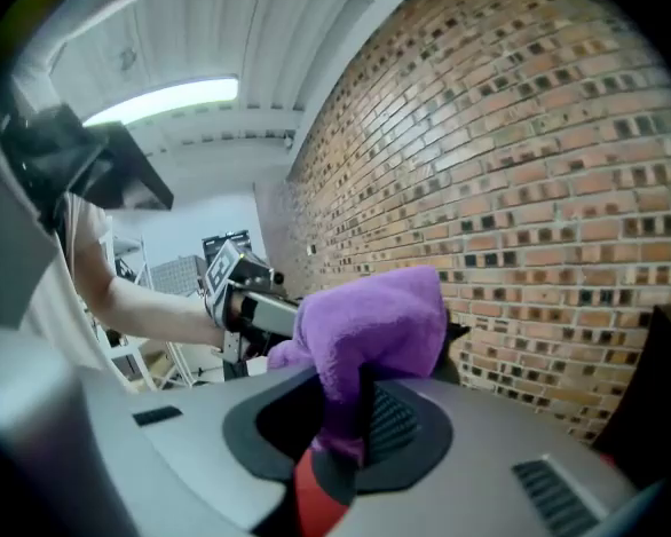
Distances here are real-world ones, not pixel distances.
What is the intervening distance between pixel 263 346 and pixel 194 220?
6489 millimetres

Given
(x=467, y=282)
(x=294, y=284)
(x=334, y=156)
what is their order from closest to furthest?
(x=467, y=282) < (x=334, y=156) < (x=294, y=284)

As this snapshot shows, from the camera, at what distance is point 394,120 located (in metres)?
0.634

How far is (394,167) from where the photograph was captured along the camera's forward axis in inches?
28.53

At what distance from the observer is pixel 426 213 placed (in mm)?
646

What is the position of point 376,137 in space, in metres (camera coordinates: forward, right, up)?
(0.761, 0.205, 0.679)

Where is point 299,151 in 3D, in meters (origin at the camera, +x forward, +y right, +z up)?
(1.664, -0.398, 1.270)

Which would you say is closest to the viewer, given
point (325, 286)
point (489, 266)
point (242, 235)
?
point (489, 266)

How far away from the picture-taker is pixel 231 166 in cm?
172.3

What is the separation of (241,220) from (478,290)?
6215 millimetres

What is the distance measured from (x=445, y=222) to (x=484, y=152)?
284 millimetres

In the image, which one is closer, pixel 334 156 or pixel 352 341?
pixel 352 341

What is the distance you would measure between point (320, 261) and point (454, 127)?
61.01 inches

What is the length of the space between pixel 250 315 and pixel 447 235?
2.265 feet

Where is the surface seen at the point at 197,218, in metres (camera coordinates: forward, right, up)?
(4.636, -4.440, 1.639)

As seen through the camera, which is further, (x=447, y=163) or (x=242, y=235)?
(x=242, y=235)

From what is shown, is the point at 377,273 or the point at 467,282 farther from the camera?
the point at 377,273

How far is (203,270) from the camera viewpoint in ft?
8.323

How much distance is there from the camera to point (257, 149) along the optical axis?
5.920 feet

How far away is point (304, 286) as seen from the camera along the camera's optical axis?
102.70 inches

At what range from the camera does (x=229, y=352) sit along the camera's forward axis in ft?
0.633

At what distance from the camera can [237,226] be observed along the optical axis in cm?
523.4

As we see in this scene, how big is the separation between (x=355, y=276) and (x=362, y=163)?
0.754 meters
